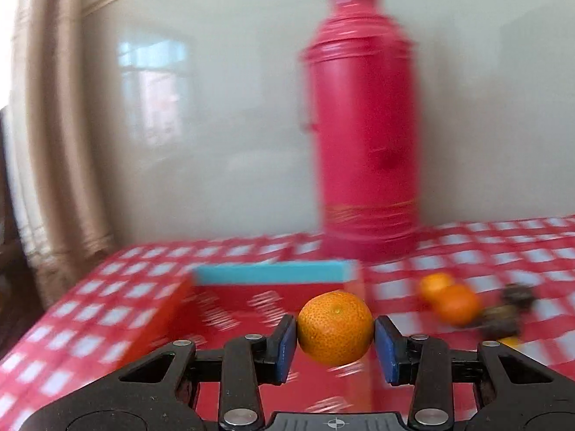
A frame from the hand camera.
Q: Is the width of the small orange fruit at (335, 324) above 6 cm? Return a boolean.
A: false
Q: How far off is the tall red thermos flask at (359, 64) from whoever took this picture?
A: around 32.2 cm
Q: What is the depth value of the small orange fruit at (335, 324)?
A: around 12.3 cm
